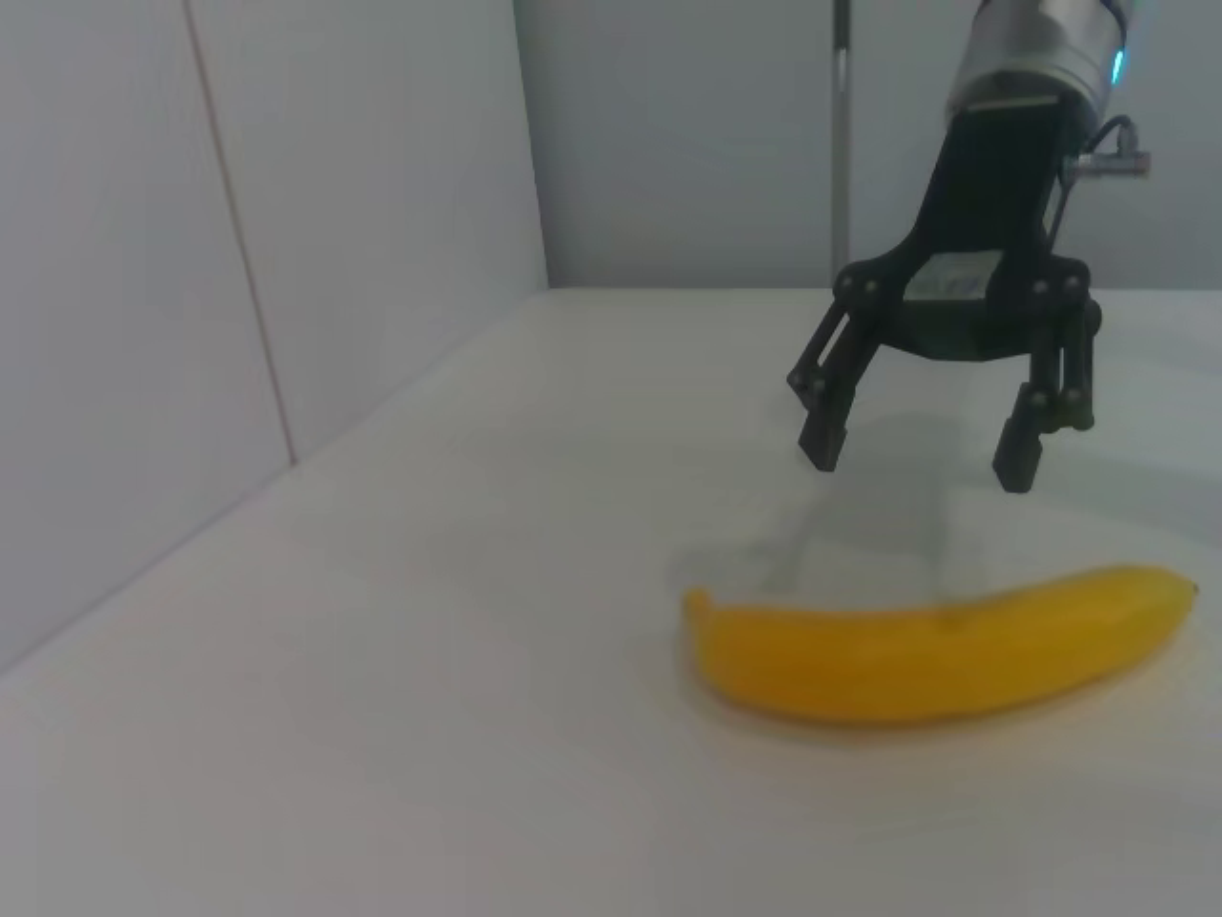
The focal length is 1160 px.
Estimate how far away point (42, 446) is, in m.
0.49
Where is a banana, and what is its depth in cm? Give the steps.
Position in the image: (936, 652)
Edge pixels: (696, 664), (1170, 637)
Size in pixels = sqrt((1170 - 696)^2 + (664 - 637)^2) = 475 px
True size: about 16.9 cm
Depth = focal length * true size / size in pixels = 1160 * 16.9 / 475 = 41.3 cm
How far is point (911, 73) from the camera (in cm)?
80.2
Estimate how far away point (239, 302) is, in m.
0.60
